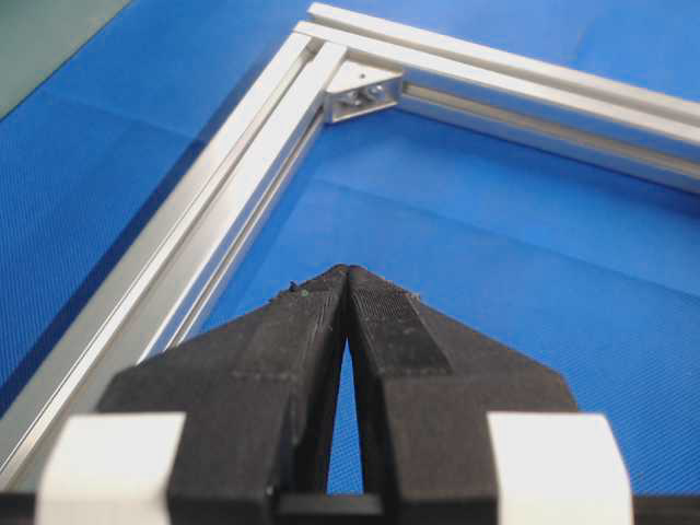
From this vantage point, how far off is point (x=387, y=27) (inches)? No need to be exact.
The depth is 13in.
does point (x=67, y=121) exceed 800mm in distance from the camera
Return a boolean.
false
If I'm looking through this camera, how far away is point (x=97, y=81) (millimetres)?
Estimated at 352mm.
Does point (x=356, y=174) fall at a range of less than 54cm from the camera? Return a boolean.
true
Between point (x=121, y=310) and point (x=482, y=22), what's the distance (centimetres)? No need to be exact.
Around 28cm.
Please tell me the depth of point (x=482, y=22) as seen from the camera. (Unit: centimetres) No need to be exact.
That's 41cm.
